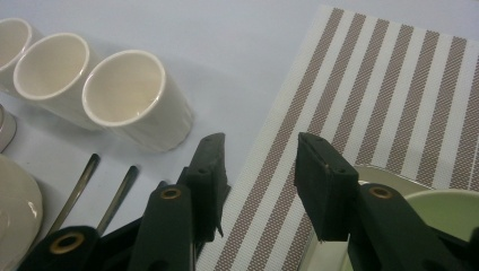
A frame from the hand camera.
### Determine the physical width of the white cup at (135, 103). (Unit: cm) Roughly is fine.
Approx. 6 centimeters.

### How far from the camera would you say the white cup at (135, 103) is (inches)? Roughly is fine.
Approx. 9 inches.

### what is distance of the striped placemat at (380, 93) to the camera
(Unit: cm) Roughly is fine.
Approx. 22 centimeters.

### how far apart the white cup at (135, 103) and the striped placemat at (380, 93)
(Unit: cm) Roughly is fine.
Approx. 22 centimeters.

